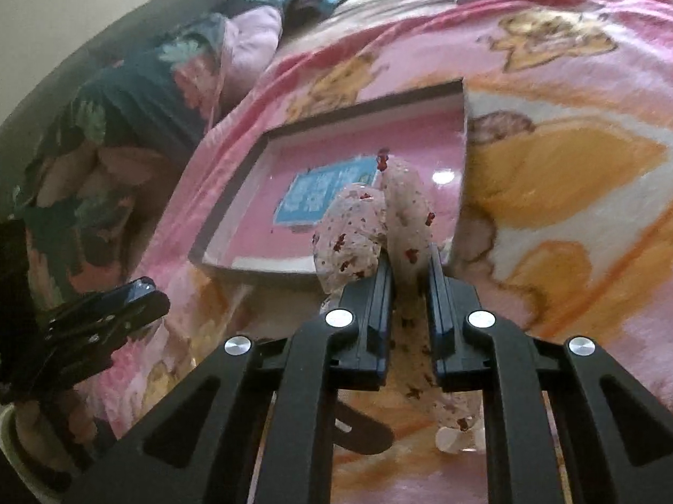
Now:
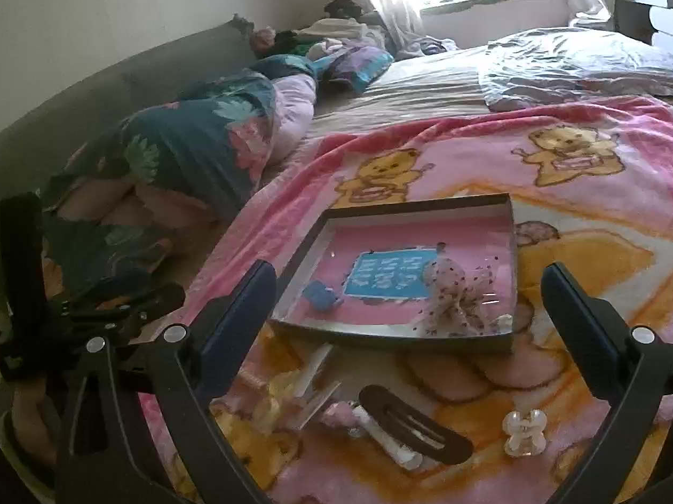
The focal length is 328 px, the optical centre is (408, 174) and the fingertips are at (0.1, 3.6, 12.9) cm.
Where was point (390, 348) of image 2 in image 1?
[310, 287]
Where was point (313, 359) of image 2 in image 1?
[231, 305]
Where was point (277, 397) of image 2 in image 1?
[195, 352]
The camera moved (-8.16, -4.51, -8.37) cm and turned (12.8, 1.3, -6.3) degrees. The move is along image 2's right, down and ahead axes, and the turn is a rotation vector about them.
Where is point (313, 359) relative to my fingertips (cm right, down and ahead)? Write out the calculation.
Match in image 1: (231, 305)
Lens distortion: too large to triangulate
Depth by eye ≈ 30.2 cm
Right of the camera ≈ -10.3 cm
Down from the camera ≈ 19.9 cm
From the fingertips = (right, down, depth) − fingertips = (-10.3, 19.9, 30.2) − (0.1, 3.6, 12.9) = (-10.4, 16.3, 17.3) cm
Between the fingers? no
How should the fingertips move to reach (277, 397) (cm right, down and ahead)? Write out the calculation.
Match in image 1: (195, 352)
Lens distortion: too large to triangulate
Depth by eye ≈ 25.8 cm
Right of the camera ≈ -13.4 cm
Down from the camera ≈ 22.8 cm
From the fingertips = (right, down, depth) − fingertips = (-13.4, 22.8, 25.8) − (0.1, 3.6, 12.9) = (-13.5, 19.2, 12.9) cm
Between the fingers? no
